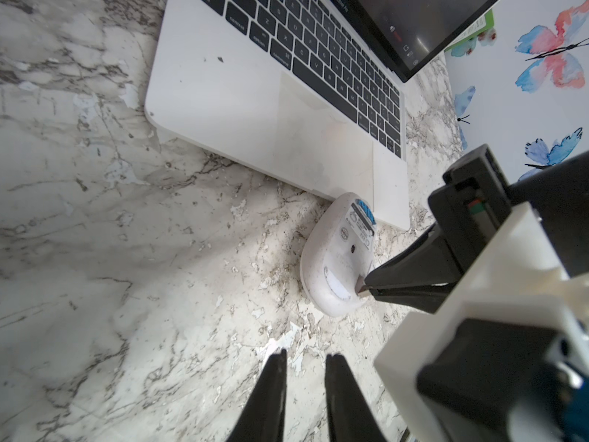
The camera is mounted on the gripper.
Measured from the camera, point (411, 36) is 31.1 cm away.
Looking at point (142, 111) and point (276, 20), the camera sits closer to point (142, 111).
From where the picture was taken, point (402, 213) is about 31.8 cm away.
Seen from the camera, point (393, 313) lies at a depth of 29.1 cm.
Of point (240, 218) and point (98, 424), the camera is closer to point (98, 424).
